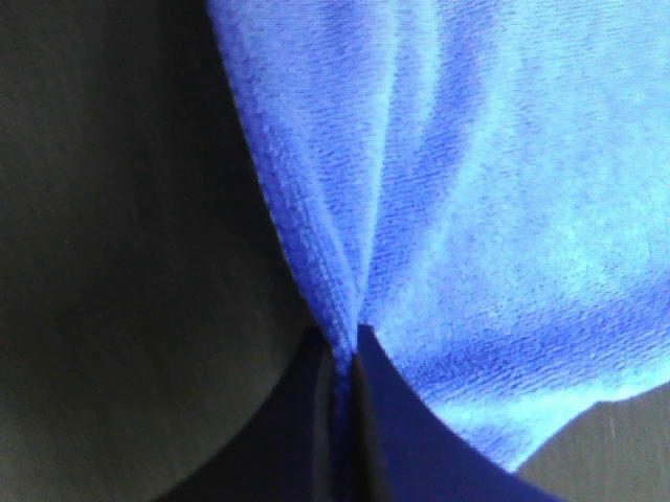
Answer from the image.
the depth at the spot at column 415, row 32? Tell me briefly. The distance from the camera to the spot at column 415, row 32 is 0.132 m.
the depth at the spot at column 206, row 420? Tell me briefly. The distance from the camera to the spot at column 206, row 420 is 0.145 m.
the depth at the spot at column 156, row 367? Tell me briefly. The distance from the camera to the spot at column 156, row 367 is 0.138 m.
